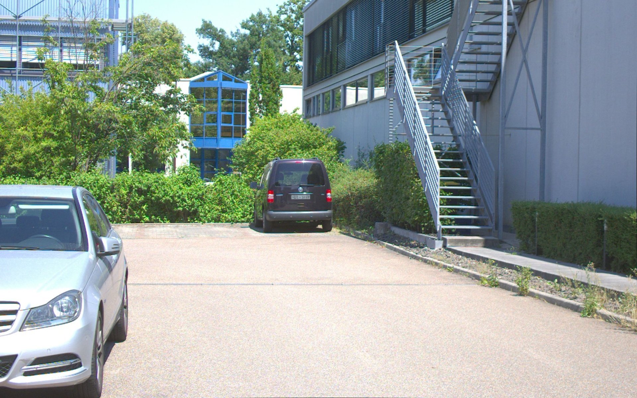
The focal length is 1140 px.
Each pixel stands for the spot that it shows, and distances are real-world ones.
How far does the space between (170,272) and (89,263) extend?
10.3m

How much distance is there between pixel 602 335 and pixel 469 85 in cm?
1325

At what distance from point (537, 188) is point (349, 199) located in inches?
326

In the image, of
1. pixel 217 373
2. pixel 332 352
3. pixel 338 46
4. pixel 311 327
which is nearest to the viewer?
pixel 217 373

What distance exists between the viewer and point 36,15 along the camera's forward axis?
1676 inches

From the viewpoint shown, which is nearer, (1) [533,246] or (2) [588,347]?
(2) [588,347]

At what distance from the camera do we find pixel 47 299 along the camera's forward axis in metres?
7.16

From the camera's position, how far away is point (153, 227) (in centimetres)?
3060

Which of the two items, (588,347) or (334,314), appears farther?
(334,314)

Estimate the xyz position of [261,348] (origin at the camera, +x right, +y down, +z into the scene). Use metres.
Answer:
(-0.49, 1.37, 10.20)

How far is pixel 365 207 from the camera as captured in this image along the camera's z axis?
92.9ft

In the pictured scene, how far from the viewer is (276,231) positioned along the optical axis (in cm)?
2869

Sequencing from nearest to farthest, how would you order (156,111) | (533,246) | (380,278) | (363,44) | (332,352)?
(332,352)
(380,278)
(533,246)
(156,111)
(363,44)

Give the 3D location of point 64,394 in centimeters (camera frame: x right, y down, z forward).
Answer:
(-163, 128, 735)

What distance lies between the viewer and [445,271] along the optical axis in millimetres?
18720

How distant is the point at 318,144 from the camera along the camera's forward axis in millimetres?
39786

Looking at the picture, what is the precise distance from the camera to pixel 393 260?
21.1m

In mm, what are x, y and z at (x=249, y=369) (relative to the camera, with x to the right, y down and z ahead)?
(-533, 1398, 9151)

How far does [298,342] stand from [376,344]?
0.73 meters

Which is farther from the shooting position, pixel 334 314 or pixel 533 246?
pixel 533 246

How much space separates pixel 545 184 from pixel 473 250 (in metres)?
3.31

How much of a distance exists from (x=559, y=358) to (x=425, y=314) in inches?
125

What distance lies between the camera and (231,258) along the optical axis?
21.4m
